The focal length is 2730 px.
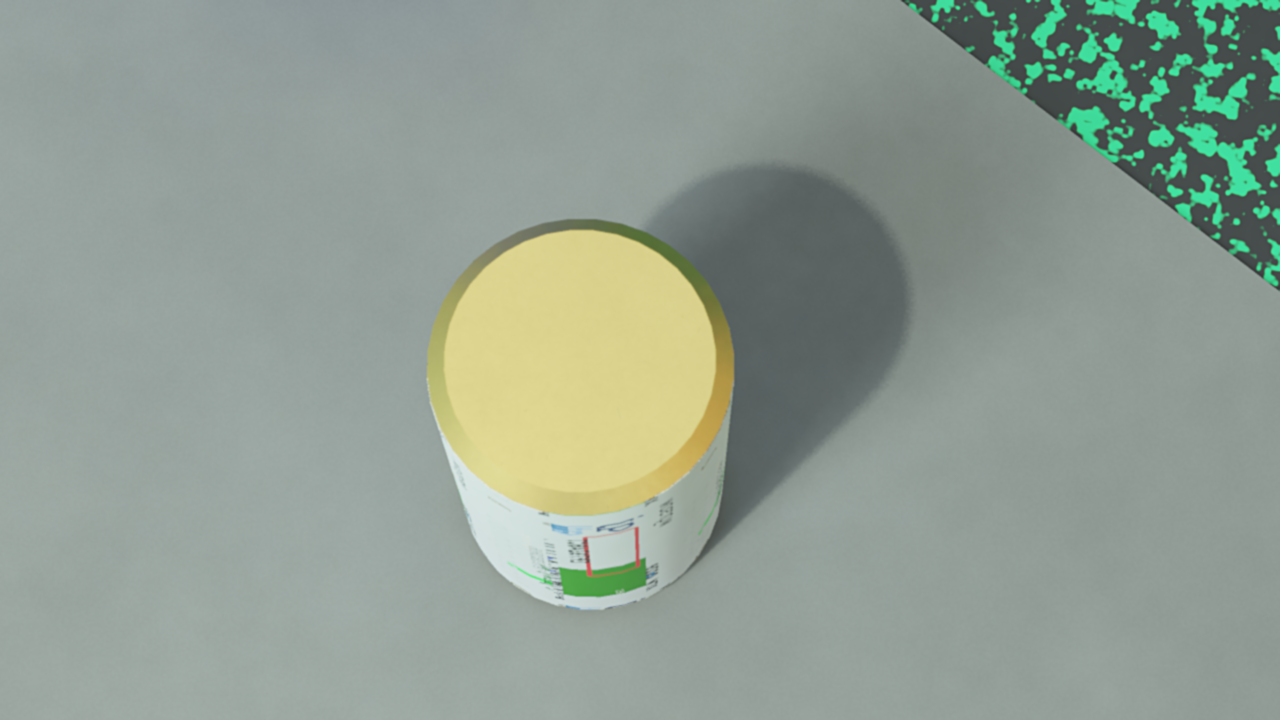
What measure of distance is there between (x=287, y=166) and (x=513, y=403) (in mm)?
169

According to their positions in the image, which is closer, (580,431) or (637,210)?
(580,431)

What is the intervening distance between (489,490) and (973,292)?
18.2cm

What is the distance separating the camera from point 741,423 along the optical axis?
0.703 metres

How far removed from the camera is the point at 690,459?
1.898ft

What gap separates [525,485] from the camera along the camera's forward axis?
22.64 inches

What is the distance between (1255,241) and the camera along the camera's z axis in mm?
717

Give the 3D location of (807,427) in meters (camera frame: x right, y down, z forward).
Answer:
(0.043, 0.017, 0.703)

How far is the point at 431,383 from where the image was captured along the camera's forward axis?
584 mm

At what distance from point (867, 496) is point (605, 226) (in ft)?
0.461

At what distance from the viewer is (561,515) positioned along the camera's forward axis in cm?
57.8

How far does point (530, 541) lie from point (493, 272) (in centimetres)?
6.6

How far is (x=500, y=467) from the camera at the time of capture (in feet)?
1.888

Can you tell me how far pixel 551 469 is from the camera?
0.575 metres

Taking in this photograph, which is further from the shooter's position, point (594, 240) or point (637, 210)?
point (637, 210)

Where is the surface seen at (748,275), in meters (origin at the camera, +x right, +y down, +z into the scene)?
(0.028, -0.022, 0.714)
